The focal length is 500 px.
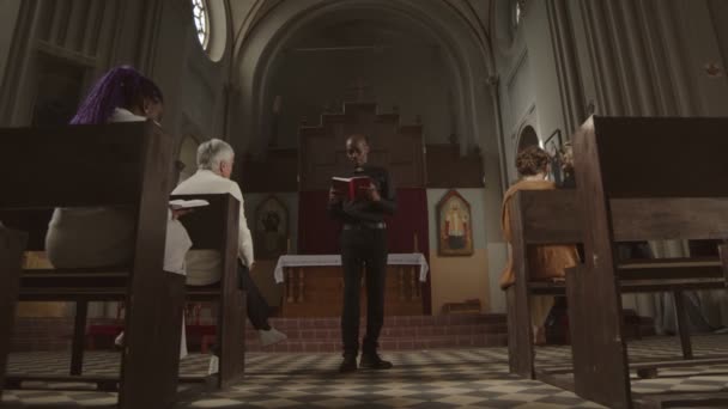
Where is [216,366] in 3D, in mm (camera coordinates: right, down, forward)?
(-875, 960, 2980)

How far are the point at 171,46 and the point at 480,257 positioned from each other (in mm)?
8100

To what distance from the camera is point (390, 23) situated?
1545cm

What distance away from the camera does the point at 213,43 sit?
12.7m

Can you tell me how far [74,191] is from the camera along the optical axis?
1820mm

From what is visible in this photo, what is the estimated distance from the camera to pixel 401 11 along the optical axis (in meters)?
14.5

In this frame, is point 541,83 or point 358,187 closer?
point 358,187

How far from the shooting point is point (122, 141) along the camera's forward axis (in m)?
1.84

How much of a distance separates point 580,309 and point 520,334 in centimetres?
89

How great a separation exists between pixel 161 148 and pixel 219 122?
34.7 feet

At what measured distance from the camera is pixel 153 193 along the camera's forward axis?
189 centimetres

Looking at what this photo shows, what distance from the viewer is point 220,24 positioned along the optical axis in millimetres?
12805

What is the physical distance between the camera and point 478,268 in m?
12.1

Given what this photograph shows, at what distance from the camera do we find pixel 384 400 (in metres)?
2.20

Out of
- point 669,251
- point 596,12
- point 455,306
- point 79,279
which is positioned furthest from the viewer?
point 455,306

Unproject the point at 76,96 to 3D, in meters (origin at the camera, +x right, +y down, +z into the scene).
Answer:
(-4.04, -1.52, 7.06)

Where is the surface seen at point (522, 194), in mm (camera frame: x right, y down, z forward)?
(971, -62, 3082)

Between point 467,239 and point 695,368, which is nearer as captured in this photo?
point 695,368

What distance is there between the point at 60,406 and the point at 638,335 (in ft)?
19.1

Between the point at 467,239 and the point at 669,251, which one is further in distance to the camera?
the point at 467,239

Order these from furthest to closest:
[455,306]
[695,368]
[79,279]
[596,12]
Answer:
[455,306], [596,12], [695,368], [79,279]

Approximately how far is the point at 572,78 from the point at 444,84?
754 centimetres

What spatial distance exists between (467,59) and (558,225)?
1134 cm
